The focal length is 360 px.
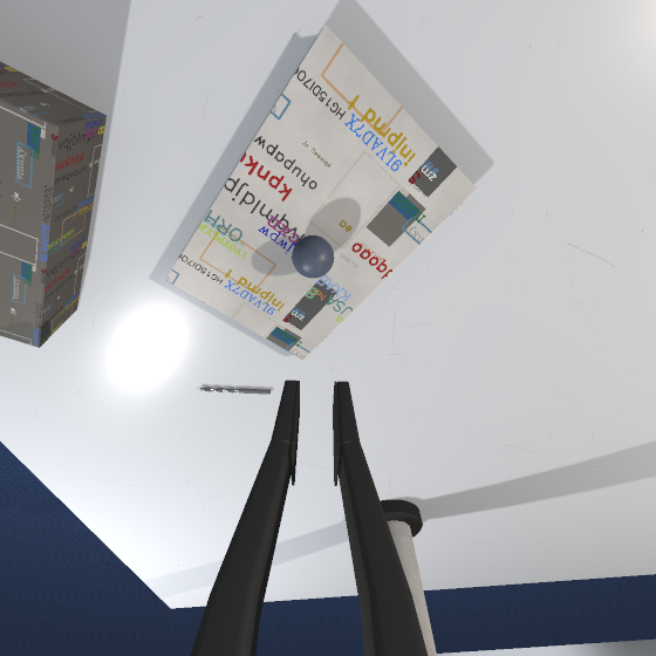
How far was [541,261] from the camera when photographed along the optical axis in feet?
0.923

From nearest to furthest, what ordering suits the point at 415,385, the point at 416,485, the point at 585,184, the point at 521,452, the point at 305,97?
the point at 305,97 → the point at 585,184 → the point at 415,385 → the point at 521,452 → the point at 416,485

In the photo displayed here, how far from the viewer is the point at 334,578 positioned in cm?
63.9

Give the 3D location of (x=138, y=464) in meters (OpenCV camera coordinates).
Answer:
(-0.224, 0.162, 0.421)

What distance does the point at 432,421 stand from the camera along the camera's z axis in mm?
392

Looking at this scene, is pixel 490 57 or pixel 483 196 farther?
pixel 483 196

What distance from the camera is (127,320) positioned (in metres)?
0.301

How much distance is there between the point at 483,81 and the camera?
0.210m

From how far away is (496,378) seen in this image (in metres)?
0.356

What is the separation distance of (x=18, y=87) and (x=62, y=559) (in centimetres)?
262.4

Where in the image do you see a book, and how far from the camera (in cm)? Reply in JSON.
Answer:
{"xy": [328, 189], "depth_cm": 23.1}

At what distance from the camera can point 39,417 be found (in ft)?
1.207

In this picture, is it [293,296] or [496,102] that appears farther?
[293,296]

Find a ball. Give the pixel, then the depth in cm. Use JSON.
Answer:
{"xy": [313, 257], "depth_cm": 22.9}

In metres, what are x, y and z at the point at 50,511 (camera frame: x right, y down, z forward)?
(-1.303, 0.863, 1.672)

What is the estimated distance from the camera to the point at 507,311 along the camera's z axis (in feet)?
1.011

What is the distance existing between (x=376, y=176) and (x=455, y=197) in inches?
2.18

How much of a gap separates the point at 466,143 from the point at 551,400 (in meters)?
0.286

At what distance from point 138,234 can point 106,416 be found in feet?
0.710
